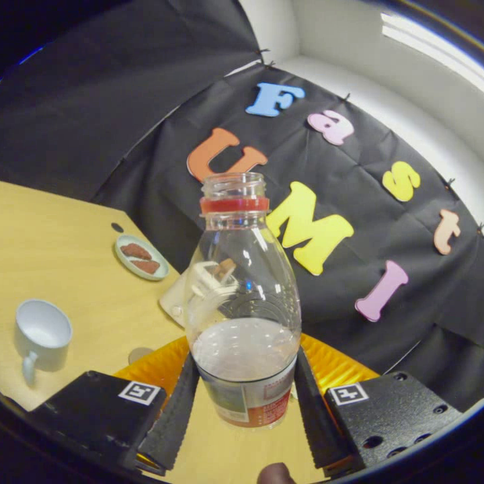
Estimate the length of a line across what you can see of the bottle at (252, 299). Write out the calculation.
Physical span: about 5.5 cm
Edges: (184, 303), (298, 298)
Apparent span = sqrt((298 - 184)^2 + (303 - 298)^2) = 114 px
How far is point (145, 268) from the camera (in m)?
0.58
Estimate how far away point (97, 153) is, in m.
0.76
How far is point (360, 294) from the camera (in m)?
0.81
